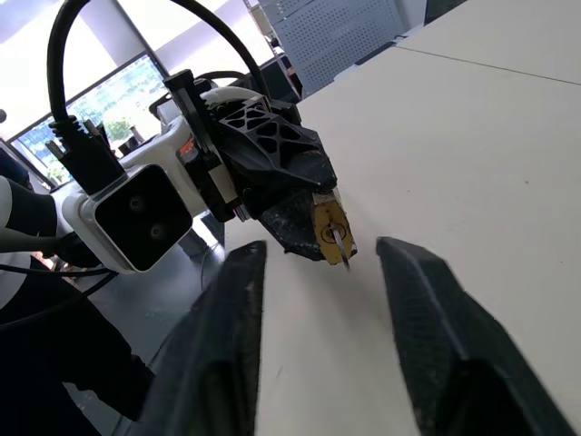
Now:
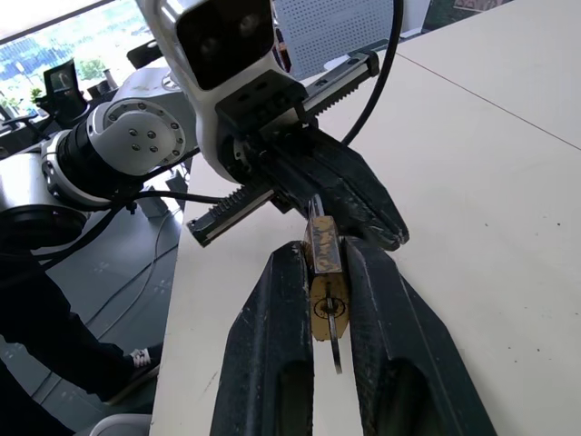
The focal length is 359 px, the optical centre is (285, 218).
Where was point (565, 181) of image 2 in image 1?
out of view
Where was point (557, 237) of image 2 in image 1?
out of view
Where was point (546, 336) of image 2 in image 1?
out of view
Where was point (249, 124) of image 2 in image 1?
moved
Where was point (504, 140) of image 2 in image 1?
[526, 99]
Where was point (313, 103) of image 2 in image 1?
moved
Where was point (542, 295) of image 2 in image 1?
out of view
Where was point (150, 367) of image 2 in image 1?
hidden
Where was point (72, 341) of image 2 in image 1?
[137, 383]
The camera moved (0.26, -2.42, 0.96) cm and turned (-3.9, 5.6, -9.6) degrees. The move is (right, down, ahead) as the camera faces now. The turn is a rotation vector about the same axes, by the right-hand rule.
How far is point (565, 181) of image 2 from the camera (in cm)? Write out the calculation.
In image 1: out of view, so can't triangulate
Estimated depth ≈ 28.1 cm
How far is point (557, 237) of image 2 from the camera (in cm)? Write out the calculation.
In image 1: out of view, so can't triangulate
Estimated depth ≈ 24.4 cm
